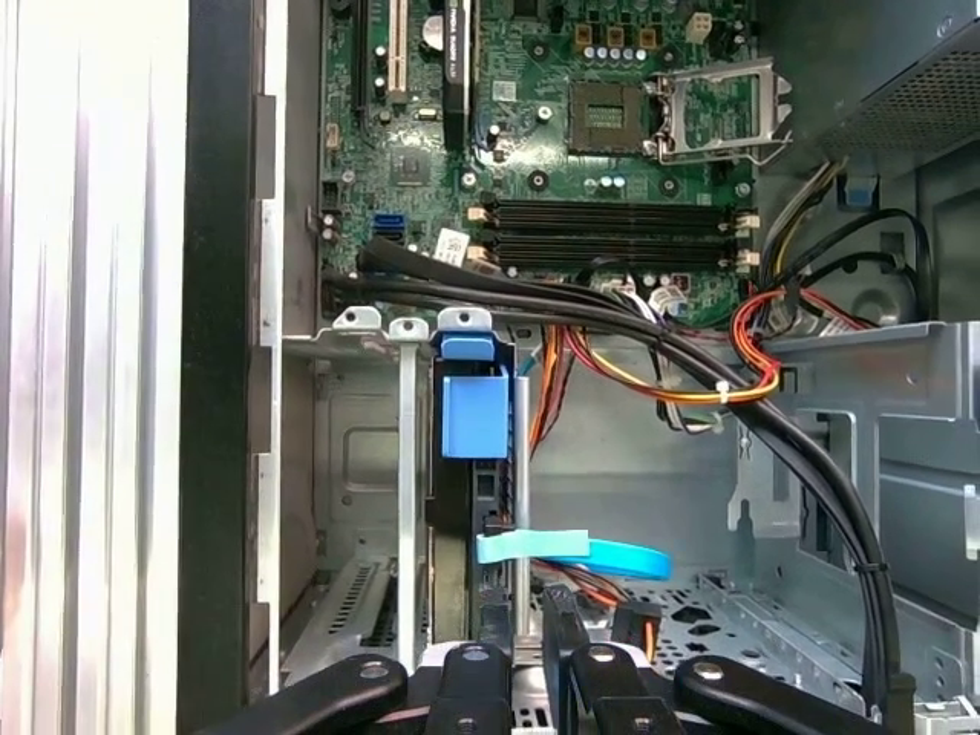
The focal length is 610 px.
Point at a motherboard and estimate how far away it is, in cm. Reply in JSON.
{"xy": [492, 144], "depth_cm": 33.8}
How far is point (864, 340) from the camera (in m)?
0.24
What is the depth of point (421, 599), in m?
0.20
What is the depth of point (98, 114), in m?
0.34
